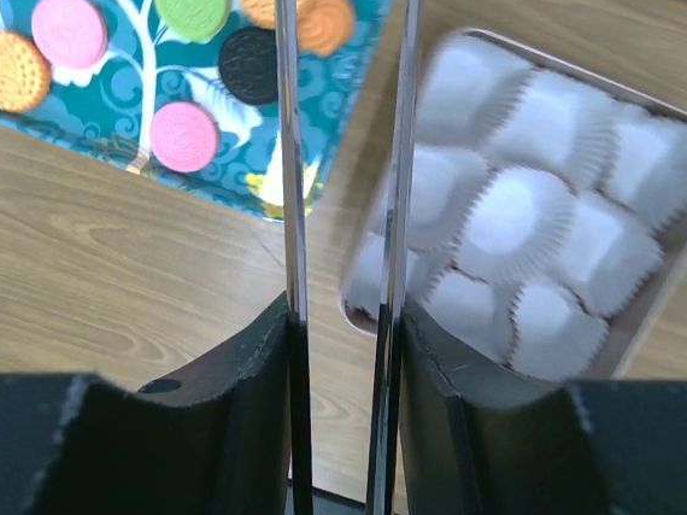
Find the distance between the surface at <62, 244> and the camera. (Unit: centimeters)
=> 33.5
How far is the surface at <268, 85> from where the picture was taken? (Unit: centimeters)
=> 28.8
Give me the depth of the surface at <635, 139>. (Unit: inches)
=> 10.8
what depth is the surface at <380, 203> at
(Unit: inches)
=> 11.4
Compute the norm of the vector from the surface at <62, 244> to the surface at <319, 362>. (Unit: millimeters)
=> 205
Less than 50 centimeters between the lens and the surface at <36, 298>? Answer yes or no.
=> Yes
